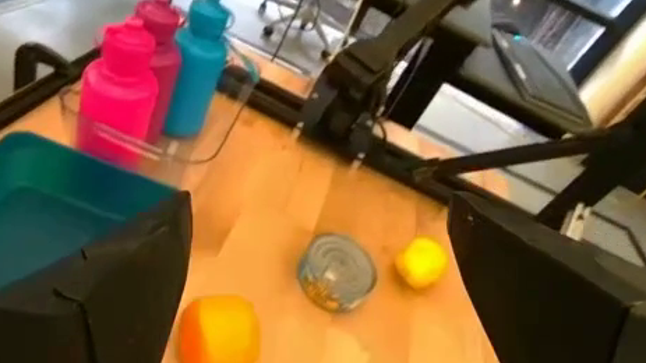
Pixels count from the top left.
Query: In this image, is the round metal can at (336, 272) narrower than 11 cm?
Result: Yes
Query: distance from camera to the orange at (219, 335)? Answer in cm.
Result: 39.2 cm
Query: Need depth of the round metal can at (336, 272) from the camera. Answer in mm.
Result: 519 mm
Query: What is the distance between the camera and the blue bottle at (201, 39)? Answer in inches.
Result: 22.4 in
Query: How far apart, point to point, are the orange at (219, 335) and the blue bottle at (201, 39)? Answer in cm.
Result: 34.6 cm
